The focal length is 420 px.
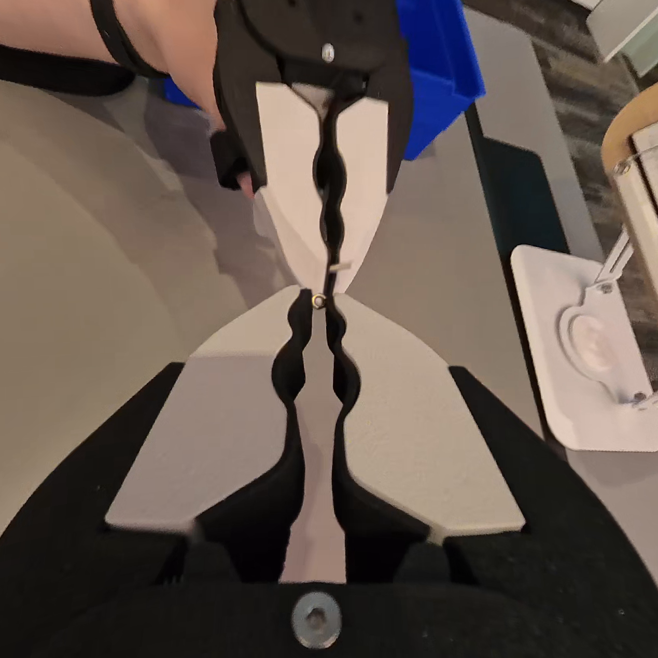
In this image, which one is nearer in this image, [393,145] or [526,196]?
[393,145]

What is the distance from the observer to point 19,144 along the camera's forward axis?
31.0cm

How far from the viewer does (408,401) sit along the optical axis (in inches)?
3.35

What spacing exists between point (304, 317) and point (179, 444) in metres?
0.053

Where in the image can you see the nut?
(318, 301)

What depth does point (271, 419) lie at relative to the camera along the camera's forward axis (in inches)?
3.14

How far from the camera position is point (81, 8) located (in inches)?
9.88

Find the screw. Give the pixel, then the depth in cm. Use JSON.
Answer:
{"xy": [340, 264], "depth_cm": 18.9}

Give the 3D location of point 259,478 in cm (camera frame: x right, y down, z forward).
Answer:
(-1.2, 2.5, 6.8)

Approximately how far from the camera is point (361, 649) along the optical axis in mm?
46

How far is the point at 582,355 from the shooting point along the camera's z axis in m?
0.445

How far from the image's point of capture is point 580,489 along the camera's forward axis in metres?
0.069

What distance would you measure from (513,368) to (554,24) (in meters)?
3.212

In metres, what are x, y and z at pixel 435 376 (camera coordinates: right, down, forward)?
(0.023, 0.011, 0.092)

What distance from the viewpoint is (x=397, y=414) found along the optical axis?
3.23 inches

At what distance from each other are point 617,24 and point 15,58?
141.66 inches

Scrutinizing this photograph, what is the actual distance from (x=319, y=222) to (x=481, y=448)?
0.427 ft
